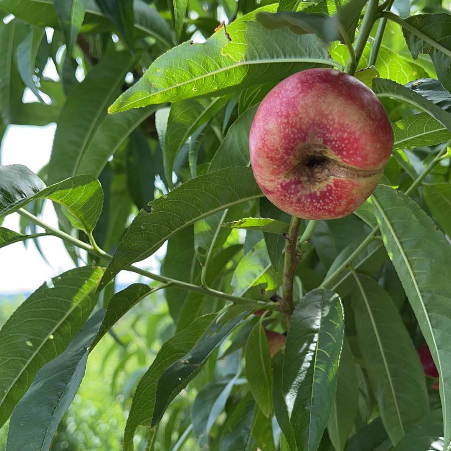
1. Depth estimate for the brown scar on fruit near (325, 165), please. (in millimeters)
281 mm
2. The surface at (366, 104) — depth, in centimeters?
26.7 cm
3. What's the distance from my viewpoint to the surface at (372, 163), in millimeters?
271 mm
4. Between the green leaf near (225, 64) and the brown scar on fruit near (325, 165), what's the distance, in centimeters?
6.3 cm
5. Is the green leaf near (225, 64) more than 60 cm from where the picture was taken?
no
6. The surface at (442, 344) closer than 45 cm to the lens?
yes
